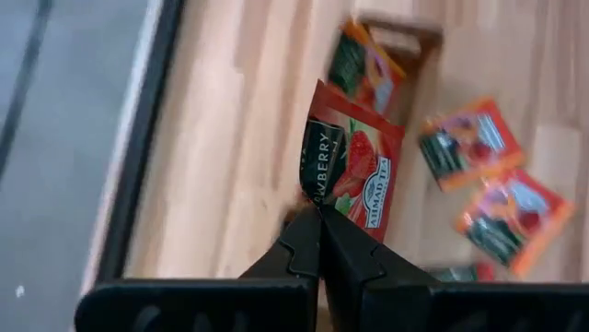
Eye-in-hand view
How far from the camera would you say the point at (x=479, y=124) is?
26.7 centimeters
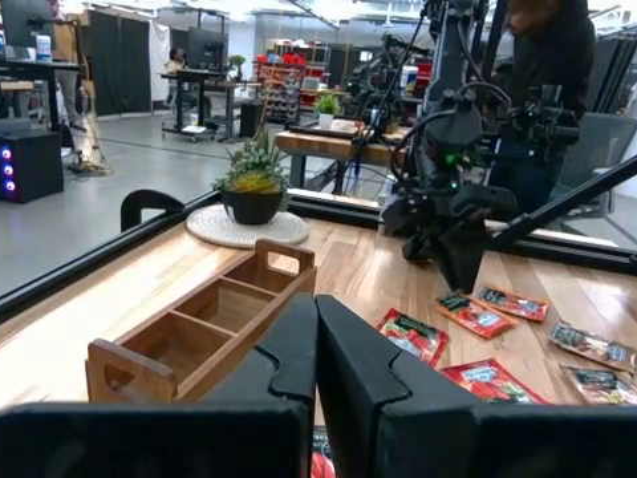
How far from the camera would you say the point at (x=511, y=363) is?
41.4 centimeters
